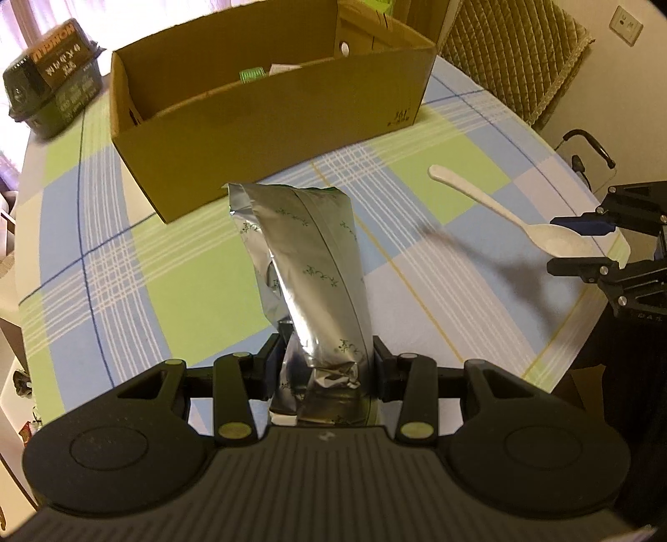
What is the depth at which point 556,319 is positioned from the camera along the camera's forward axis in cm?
27.0

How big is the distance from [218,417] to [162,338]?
222mm

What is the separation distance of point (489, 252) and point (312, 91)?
9.52 inches

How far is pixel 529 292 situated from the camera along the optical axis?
28.3cm

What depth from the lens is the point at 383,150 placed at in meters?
0.35

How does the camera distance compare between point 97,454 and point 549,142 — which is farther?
point 549,142

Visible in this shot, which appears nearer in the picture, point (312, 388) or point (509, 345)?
point (312, 388)

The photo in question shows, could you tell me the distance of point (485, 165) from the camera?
35.8 cm

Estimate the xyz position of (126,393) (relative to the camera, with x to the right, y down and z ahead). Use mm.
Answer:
(-56, 36, 69)

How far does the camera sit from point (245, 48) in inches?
13.99

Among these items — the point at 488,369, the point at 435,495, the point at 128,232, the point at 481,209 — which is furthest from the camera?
the point at 481,209

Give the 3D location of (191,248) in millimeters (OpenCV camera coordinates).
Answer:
(-133, -18, 287)

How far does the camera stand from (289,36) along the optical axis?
36.9cm

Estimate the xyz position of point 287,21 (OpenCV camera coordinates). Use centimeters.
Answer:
(-5.6, -35.2, 34.2)

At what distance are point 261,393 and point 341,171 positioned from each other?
283 mm

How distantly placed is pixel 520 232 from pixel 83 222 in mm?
527

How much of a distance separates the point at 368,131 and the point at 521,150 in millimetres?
250

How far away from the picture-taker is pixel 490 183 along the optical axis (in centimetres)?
34.5

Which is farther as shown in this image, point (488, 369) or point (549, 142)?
point (549, 142)

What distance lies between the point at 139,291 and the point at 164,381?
0.23 m

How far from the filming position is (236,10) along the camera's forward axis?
29.1 centimetres

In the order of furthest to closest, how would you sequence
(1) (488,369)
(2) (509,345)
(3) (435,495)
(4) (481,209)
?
(4) (481,209), (2) (509,345), (1) (488,369), (3) (435,495)

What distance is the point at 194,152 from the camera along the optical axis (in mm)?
241
